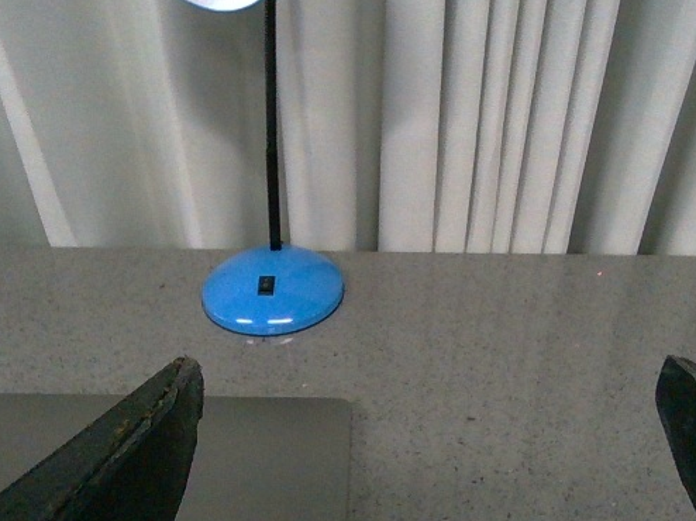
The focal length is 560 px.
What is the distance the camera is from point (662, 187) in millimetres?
614

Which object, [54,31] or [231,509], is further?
[54,31]

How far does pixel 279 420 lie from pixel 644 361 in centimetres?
31.6

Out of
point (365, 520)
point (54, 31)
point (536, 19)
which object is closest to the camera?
point (365, 520)

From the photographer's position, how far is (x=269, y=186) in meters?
0.55

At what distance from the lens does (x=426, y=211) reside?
24.02 inches

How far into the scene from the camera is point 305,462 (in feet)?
1.28

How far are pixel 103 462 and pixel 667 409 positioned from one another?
9.0 centimetres

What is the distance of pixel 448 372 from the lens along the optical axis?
47.2cm

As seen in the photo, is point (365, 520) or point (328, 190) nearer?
point (365, 520)

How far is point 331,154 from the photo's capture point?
57.8 centimetres

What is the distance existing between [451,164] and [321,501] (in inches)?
13.88

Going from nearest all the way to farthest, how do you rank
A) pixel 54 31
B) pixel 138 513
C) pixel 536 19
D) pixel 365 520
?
1. pixel 138 513
2. pixel 365 520
3. pixel 536 19
4. pixel 54 31

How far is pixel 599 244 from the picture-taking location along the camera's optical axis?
63.8 centimetres

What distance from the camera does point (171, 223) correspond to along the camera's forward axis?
2.206ft

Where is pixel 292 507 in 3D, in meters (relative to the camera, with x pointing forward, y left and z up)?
(0.360, 0.035, -0.157)

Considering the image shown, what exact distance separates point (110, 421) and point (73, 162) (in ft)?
1.98

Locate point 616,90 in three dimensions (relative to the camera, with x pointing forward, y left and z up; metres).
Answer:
(0.553, -0.273, 0.173)

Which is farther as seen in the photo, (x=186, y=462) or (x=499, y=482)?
(x=499, y=482)

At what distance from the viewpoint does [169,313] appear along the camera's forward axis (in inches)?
21.62

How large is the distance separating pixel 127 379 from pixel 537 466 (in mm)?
329

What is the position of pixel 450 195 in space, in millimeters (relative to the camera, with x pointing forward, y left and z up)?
(595, -109, 70)

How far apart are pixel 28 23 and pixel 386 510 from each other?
52.0 centimetres
